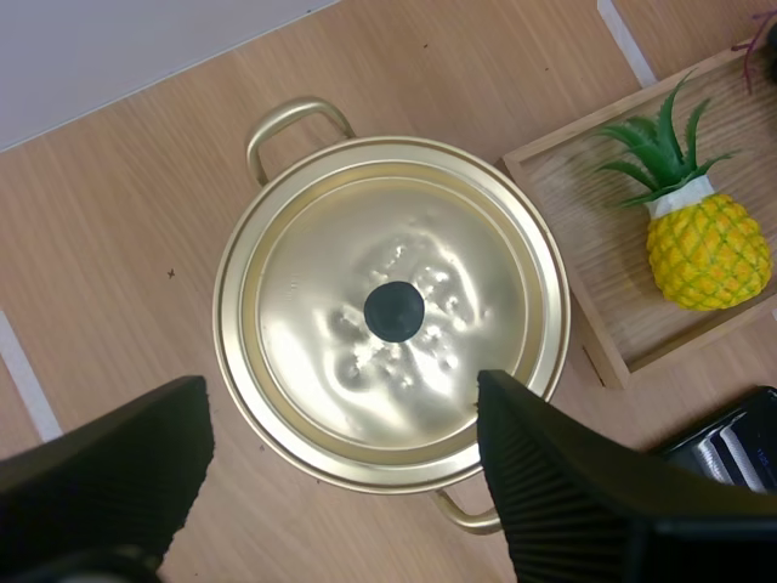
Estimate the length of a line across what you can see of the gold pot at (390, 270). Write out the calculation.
True span ≈ 16.9 cm
Opposite edges: (325, 479), (444, 145)
Span in pixels = √((444 - 325)² + (479 - 145)²) = 355 px
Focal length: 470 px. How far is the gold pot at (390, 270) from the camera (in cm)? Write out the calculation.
Depth = focal length × true span / span in pixels = 470 × 16.9 / 355 = 22.4 cm
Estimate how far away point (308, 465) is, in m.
0.218
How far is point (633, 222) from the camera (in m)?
0.308
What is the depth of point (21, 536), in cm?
6.2
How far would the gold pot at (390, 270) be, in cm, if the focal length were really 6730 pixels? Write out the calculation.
Depth = focal length × true span / span in pixels = 6730 × 16.9 / 355 = 320.4 cm
